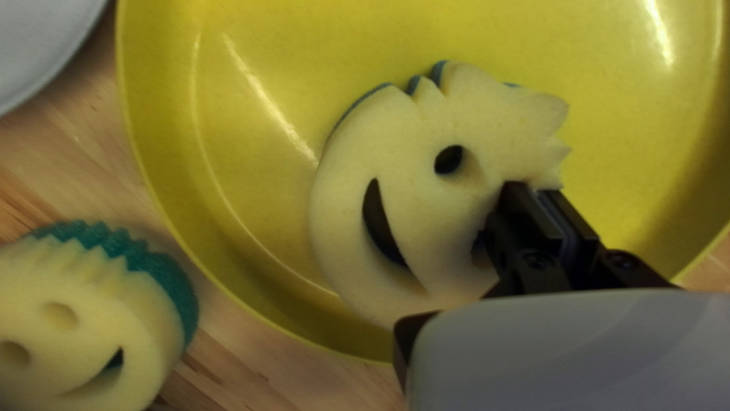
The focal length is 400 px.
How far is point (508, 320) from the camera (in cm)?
7.5
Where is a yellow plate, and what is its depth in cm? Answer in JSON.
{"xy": [247, 72], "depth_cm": 16.8}
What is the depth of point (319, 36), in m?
0.162
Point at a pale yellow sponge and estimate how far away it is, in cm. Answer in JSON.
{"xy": [429, 144], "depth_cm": 14.8}
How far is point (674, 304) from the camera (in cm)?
7.7
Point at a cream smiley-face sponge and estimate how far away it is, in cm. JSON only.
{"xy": [100, 303], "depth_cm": 17.1}
